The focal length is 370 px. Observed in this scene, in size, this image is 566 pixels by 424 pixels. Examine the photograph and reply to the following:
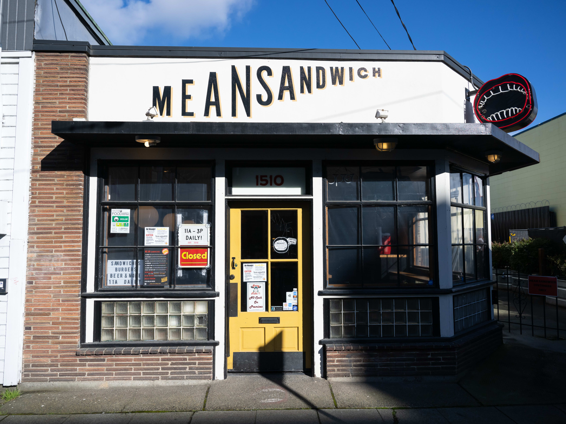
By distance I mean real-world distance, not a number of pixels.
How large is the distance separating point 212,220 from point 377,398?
314cm

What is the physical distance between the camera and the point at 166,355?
5.01 m

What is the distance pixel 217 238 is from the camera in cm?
520

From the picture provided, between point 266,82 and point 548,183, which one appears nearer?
point 266,82

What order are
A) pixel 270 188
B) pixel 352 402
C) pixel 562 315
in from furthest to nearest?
pixel 562 315 → pixel 270 188 → pixel 352 402

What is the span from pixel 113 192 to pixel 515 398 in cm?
596

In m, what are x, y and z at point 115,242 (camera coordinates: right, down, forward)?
(-2.38, 0.44, 5.29)

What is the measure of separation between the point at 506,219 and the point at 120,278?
18.5 m

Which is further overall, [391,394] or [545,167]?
[545,167]

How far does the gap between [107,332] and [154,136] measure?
278cm

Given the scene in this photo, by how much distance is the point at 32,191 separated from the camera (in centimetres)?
507

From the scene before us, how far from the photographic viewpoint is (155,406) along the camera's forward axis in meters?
4.42

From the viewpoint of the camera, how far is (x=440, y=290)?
531cm

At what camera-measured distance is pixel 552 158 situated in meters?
16.0

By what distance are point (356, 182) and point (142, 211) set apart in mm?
3114

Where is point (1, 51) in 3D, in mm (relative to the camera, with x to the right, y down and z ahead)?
(-3853, -2198, 5105)

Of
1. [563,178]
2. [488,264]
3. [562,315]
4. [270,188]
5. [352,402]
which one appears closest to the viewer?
[352,402]

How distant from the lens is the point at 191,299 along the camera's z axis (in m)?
5.16

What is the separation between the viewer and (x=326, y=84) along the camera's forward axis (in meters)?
5.51

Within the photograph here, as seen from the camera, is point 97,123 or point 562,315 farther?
point 562,315

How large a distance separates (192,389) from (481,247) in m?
5.19

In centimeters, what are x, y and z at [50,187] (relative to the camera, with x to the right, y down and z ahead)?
(-317, -33, 510)

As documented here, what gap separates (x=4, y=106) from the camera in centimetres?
510
